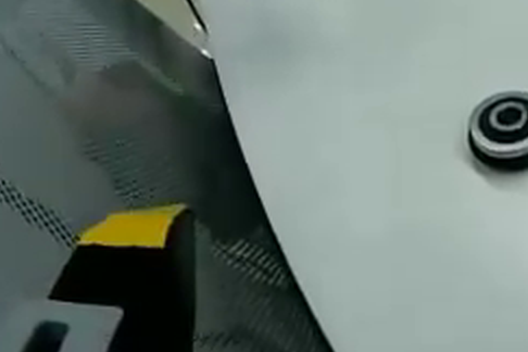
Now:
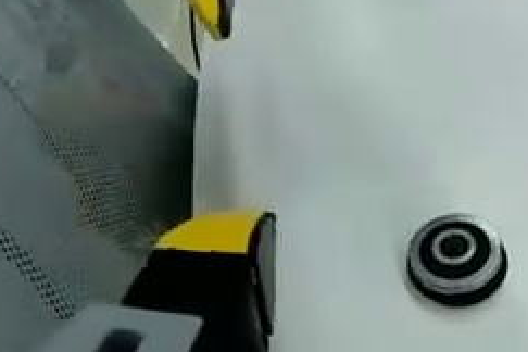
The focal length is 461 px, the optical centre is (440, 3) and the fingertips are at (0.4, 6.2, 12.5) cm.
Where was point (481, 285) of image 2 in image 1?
out of view
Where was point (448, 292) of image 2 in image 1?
[511, 156]
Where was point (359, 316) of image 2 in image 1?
[436, 199]
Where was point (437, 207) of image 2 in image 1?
[484, 91]
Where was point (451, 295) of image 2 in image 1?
[513, 159]
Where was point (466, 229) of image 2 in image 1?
[516, 101]
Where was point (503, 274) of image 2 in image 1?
out of view
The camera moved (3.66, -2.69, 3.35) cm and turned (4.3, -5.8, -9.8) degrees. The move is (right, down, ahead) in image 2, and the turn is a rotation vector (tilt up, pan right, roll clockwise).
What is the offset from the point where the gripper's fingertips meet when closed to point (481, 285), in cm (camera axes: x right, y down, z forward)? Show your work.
In image 1: out of view, so can't triangulate
Estimated depth ≈ 16.5 cm
Right of the camera ≈ 1.7 cm
Down from the camera ≈ 11.7 cm
Offset = (right, down, depth) - fingertips = (1.7, 11.7, 16.5) - (0.4, 6.2, 12.5) = (1.3, 5.5, 4.0) cm
Is that point where the fingertips would close? no
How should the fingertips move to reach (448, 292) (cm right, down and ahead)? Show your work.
In image 1: (511, 156)
Lens distortion: large, but it has little effect on this depth
Corrected for the turn = (511, 156) rotated by (-4.3, 5.8, 9.8) degrees = (531, 213)
Shift in x = 531 - 448 = 83 px
Pixels from centre = 531 - 440 = 91 px
Depth = (focal length · move right - pixels from centre · move ahead) / shift = (461 · 3.66 - 91 · 3.35) / 83 = (1687.26 - 304.85) / 83 = 1382.41 / 83 = 16.7 cm
Right of the camera ≈ 0.3 cm
Down from the camera ≈ 12.2 cm
Offset = (right, down, depth) - fingertips = (0.3, 12.2, 16.7) - (0.4, 6.2, 12.5) = (-0.1, 6.0, 4.2) cm
Is that point where the fingertips would close? no
